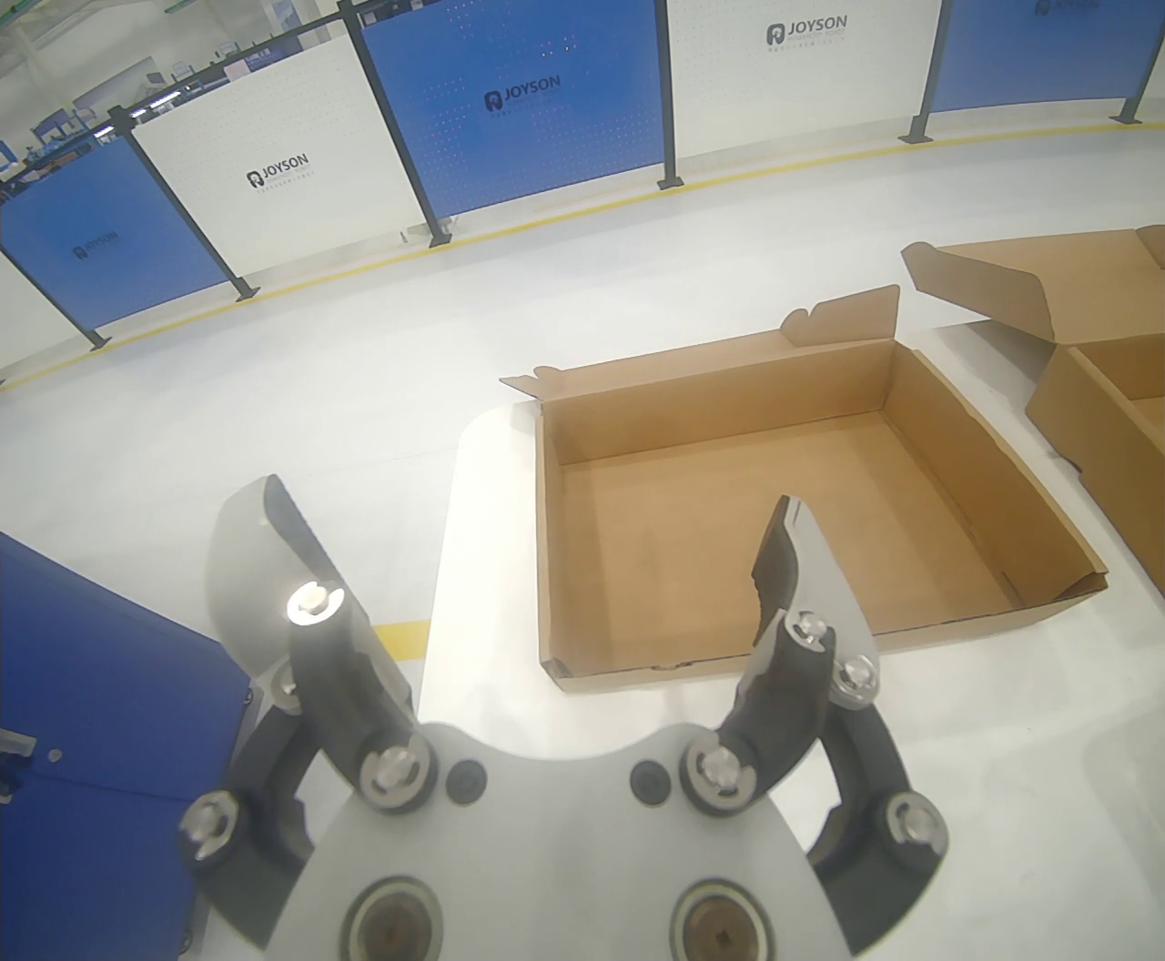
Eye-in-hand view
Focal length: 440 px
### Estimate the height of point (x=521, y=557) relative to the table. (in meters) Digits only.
0.000

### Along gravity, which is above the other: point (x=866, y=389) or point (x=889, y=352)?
point (x=889, y=352)

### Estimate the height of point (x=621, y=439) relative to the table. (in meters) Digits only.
0.020

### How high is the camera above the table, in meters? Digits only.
0.314

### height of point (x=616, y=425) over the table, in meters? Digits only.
0.033

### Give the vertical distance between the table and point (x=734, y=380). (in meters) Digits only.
0.056

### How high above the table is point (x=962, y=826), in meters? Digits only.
0.000

